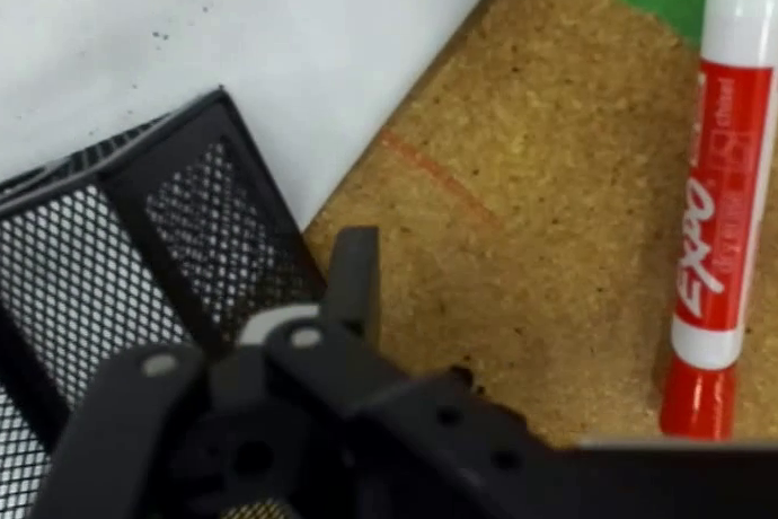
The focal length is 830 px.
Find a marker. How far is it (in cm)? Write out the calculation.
Location: (752, 1)
Opposite edges: (686, 201), (763, 211)
Apparent size = √((763 − 686)² + (211 − 201)²) = 78 px
Physical size ≈ 1.7 cm
Distance from the camera = focal length × physical size ÷ apparent size = 830 × 1.7 ÷ 78 = 18.1 cm
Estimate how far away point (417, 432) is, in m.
0.088
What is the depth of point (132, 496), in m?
0.085
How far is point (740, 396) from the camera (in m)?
0.218
